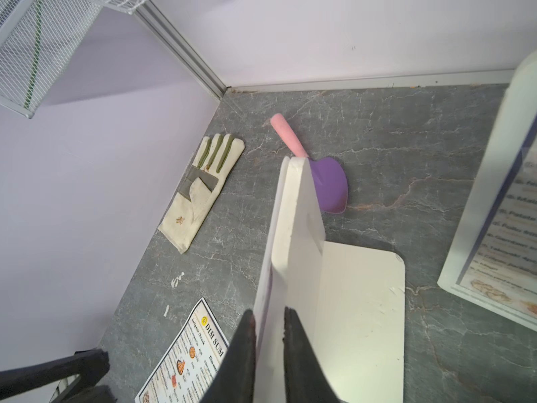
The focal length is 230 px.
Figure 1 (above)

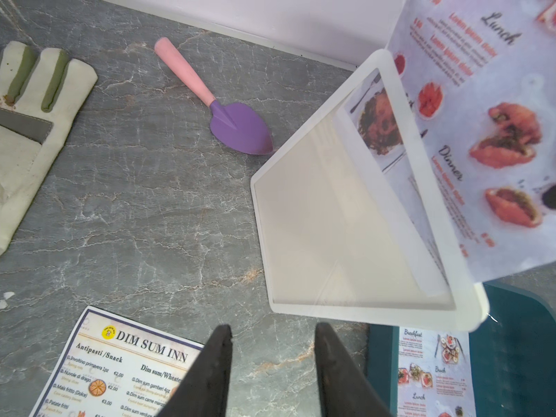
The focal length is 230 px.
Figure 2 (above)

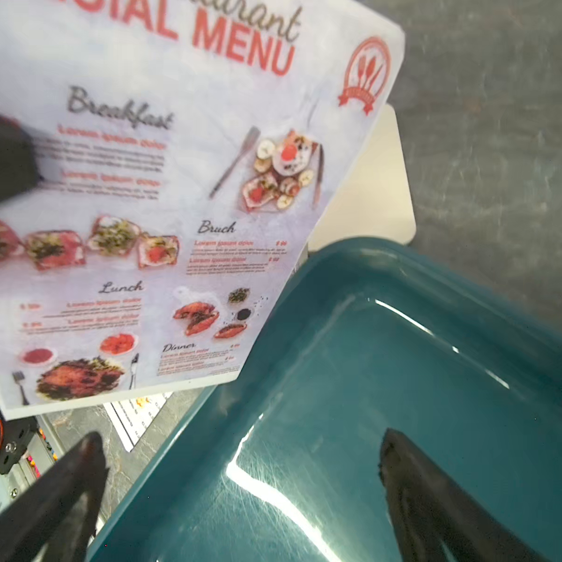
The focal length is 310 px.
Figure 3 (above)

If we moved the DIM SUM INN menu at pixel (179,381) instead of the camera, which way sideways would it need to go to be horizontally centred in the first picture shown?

right

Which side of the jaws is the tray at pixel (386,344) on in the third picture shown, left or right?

right

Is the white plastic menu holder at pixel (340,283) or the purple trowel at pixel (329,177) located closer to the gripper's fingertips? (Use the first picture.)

white plastic menu holder

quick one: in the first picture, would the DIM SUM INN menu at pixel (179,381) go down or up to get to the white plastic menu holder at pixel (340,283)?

up

